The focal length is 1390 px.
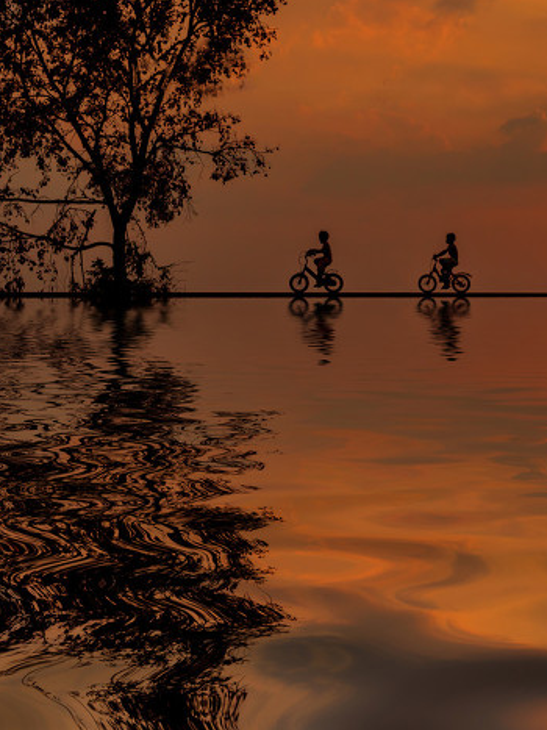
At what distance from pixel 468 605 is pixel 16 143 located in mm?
29086

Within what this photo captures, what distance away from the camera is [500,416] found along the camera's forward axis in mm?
9795

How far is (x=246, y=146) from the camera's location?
3259cm

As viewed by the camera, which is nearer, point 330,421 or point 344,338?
point 330,421

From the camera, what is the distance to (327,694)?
3404 mm

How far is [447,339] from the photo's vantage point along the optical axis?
20410mm

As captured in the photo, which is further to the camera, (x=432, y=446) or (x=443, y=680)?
(x=432, y=446)

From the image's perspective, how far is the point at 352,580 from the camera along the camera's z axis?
4.73m

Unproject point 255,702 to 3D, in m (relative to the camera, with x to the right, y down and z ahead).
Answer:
(-0.04, 0.80, 3.28)

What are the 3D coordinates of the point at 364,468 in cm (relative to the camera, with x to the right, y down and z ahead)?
(48, 55, 736)

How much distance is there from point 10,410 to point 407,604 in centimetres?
596

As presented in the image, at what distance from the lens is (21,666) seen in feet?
11.6

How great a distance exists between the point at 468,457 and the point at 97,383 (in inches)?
202

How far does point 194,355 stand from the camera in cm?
1620

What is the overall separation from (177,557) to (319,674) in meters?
1.42

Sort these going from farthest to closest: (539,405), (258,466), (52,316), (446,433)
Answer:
(52,316), (539,405), (446,433), (258,466)

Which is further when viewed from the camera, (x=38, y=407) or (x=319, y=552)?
(x=38, y=407)

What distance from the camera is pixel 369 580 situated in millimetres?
4740

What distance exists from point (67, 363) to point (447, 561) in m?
10.0

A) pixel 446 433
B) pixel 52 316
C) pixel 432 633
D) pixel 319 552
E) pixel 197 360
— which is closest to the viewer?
pixel 432 633

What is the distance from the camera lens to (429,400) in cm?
1103

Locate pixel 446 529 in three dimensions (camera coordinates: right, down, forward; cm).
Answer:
(71, 67, 569)

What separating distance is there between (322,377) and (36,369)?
2.83 metres
